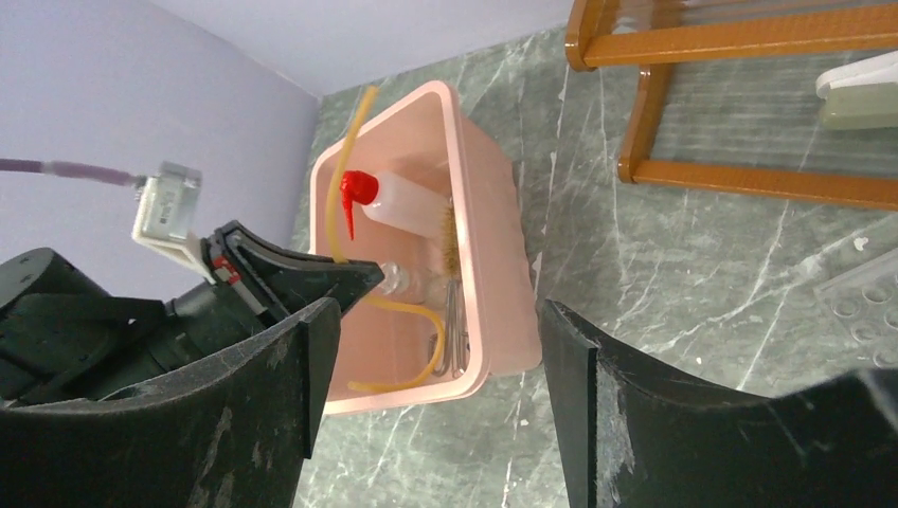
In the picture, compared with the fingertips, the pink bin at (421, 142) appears higher.
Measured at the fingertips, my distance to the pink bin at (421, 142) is 39.0 centimeters.
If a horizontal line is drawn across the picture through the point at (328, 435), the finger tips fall above it.
